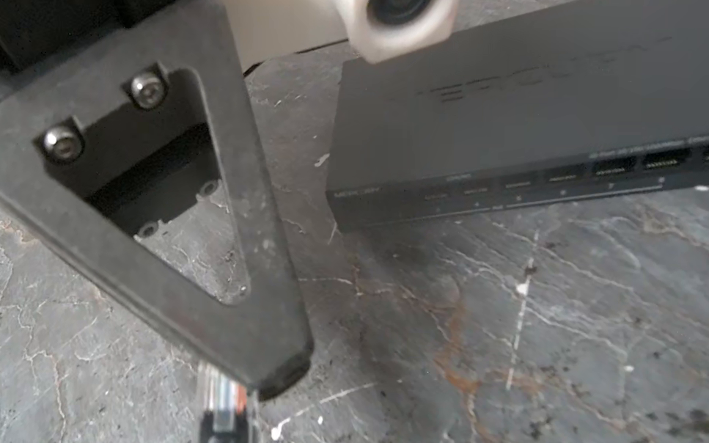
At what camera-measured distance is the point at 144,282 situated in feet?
0.284

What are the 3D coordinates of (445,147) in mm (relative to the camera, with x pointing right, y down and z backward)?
(33, -26, -203)

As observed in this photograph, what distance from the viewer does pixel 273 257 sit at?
0.093 meters

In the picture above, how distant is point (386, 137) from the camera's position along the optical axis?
0.216 metres

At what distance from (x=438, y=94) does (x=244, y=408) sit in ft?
0.569

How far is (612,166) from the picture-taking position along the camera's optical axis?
0.633ft

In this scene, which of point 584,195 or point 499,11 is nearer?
point 584,195

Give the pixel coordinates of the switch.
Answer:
(591, 98)

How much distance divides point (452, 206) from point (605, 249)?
0.170 feet

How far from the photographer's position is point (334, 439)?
15.5 cm

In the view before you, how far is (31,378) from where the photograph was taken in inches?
7.79

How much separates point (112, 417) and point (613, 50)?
0.780 feet

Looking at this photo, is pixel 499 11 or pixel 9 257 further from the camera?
pixel 499 11

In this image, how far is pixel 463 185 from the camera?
0.196 metres

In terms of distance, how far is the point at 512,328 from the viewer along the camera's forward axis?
0.170 metres

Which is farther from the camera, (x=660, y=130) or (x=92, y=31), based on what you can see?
(x=660, y=130)

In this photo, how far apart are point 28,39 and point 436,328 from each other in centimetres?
14.4

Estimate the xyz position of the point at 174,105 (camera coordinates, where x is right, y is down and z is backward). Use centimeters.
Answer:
(-4.1, -2.4, -10.5)
